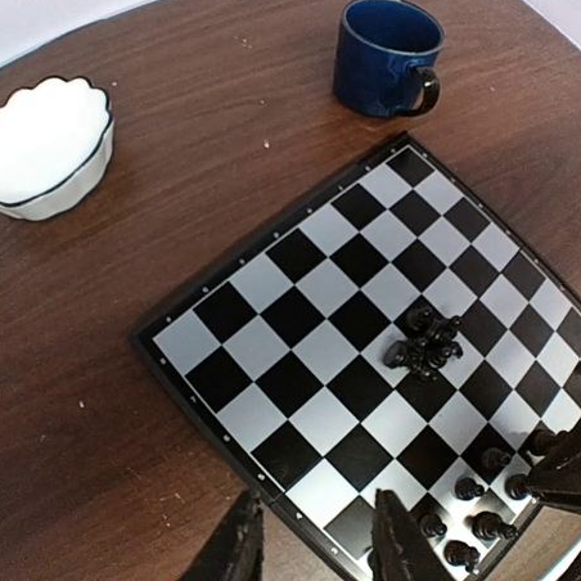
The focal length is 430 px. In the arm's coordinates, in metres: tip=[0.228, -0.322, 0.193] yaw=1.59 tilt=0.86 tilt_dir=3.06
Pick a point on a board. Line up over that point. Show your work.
Board: at (268, 348)
Going straight down, the gripper lands at: (286, 485)
Error right in the picture ≈ -0.014 m
Error up in the picture ≈ 0.085 m
Picture right, in the arm's axes = (cos(yaw), sin(yaw)) = (cos(1.59), sin(1.59)) = (-0.019, 1.000)
Picture up, in the arm's axes = (-sin(yaw), cos(yaw)) = (-1.000, -0.019)
Move = error right × picture right + error up × picture up = -0.014 × (-0.019, 1.000) + 0.085 × (-1.000, -0.019) = (-0.085, -0.016) m
Target = tip + move = (0.228, -0.322) + (-0.085, -0.016) = (0.143, -0.338) m
Distance to move = √((-0.085)² + (-0.016)²) = 0.086 m
Lined up before the move (within 0.02 m)? 0.086 ≥ 0.02, so no
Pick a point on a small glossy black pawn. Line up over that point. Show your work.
Small glossy black pawn: at (459, 554)
Going straight down, the gripper lands at: (286, 485)
Error right in the picture ≈ 0.108 m
Error up in the picture ≈ -0.050 m
Picture right, in the arm's axes = (cos(yaw), sin(yaw)) = (cos(1.59), sin(1.59)) = (-0.019, 1.000)
Picture up, in the arm's axes = (-sin(yaw), cos(yaw)) = (-1.000, -0.019)
Move = error right × picture right + error up × picture up = 0.108 × (-0.019, 1.000) + (-0.050) × (-1.000, -0.019) = (0.048, 0.109) m
Target = tip + move = (0.228, -0.322) + (0.048, 0.109) = (0.276, -0.213) m
Distance to move = √(0.048² + 0.109²) = 0.119 m
Lined up before the move (within 0.02 m)? 0.119 ≥ 0.02, so no
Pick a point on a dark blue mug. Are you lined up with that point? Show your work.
Dark blue mug: at (368, 57)
Going straight down, the gripper lands at: (286, 485)
Error right in the picture ≈ 0.050 m
Error up in the picture ≈ 0.306 m
Picture right, in the arm's axes = (cos(yaw), sin(yaw)) = (cos(1.59), sin(1.59)) = (-0.019, 1.000)
Picture up, in the arm's axes = (-sin(yaw), cos(yaw)) = (-1.000, -0.019)
Move = error right × picture right + error up × picture up = 0.050 × (-0.019, 1.000) + 0.306 × (-1.000, -0.019) = (-0.307, 0.044) m
Target = tip + move = (0.228, -0.322) + (-0.307, 0.044) = (-0.079, -0.278) m
Distance to move = √((-0.307)² + 0.044²) = 0.310 m
Lined up (within 0.02 m)? 0.310 ≥ 0.02, so no
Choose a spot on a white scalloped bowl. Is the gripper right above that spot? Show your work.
White scalloped bowl: at (39, 156)
Going straight down, the gripper lands at: (286, 485)
Error right in the picture ≈ -0.232 m
Error up in the picture ≈ 0.245 m
Picture right, in the arm's axes = (cos(yaw), sin(yaw)) = (cos(1.59), sin(1.59)) = (-0.019, 1.000)
Picture up, in the arm's axes = (-sin(yaw), cos(yaw)) = (-1.000, -0.019)
Move = error right × picture right + error up × picture up = -0.232 × (-0.019, 1.000) + 0.245 × (-1.000, -0.019) = (-0.241, -0.237) m
Target = tip + move = (0.228, -0.322) + (-0.241, -0.237) = (-0.013, -0.559) m
Distance to move = √((-0.241)² + (-0.237)²) = 0.338 m
Lined up (within 0.02 m)? 0.338 ≥ 0.02, so no
